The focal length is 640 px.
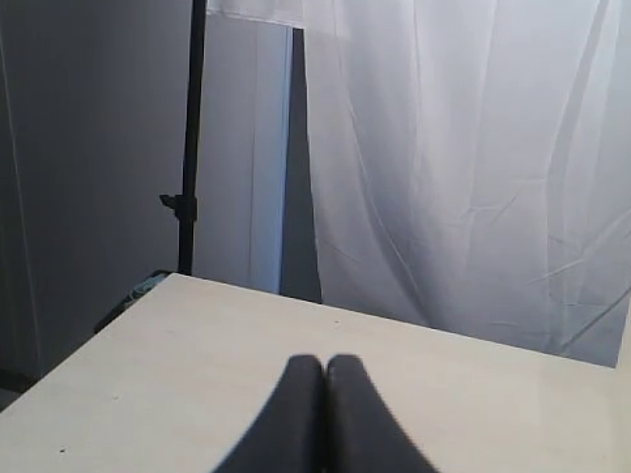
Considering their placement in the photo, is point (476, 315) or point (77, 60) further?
point (77, 60)

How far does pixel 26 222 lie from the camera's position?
4.808ft

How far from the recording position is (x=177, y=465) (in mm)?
563

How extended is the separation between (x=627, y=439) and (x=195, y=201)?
0.637 metres

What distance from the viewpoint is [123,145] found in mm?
1268

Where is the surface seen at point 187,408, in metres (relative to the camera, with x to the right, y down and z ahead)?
(-0.125, 0.168, 0.634)

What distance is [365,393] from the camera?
9.9 centimetres

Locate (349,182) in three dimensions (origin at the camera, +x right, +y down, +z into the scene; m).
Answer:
(0.055, -0.087, 1.029)

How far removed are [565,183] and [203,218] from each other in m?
0.706

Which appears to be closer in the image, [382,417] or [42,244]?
[382,417]

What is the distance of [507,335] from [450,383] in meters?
0.294

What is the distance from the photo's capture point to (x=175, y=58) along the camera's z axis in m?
1.137

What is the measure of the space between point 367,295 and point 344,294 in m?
0.047

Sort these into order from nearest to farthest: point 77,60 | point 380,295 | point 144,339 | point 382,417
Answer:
1. point 382,417
2. point 144,339
3. point 380,295
4. point 77,60

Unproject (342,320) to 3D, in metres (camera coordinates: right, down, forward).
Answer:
(0.035, 0.106, 0.809)

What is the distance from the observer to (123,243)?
1370 mm

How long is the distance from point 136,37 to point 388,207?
555 millimetres

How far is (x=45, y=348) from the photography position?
1611 millimetres

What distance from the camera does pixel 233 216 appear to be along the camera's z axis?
4.131 ft

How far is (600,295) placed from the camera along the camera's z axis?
2.889ft

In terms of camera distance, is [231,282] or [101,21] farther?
[231,282]

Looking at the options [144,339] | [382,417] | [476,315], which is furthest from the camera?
[476,315]

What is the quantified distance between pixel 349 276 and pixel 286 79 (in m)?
0.357
